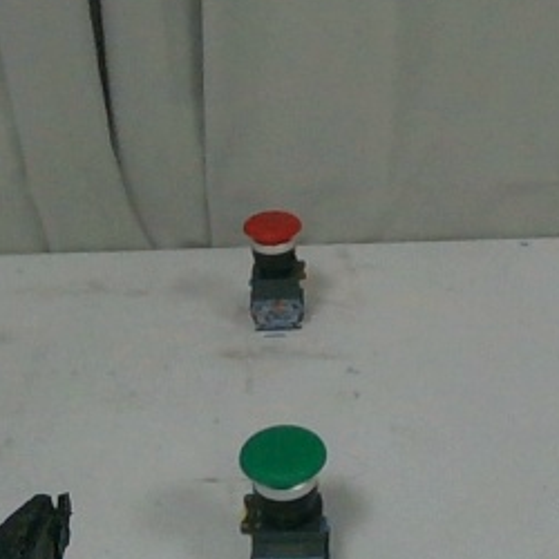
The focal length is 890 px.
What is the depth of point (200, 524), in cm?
45.9
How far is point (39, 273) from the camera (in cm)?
68.6
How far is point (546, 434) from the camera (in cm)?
51.2
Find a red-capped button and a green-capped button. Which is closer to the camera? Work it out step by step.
Red-capped button: pixel (271, 226), depth ≈ 57.9 cm
Green-capped button: pixel (282, 457), depth ≈ 38.5 cm
Compare the depths: 38.5 < 57.9
Closer to the camera: green-capped button
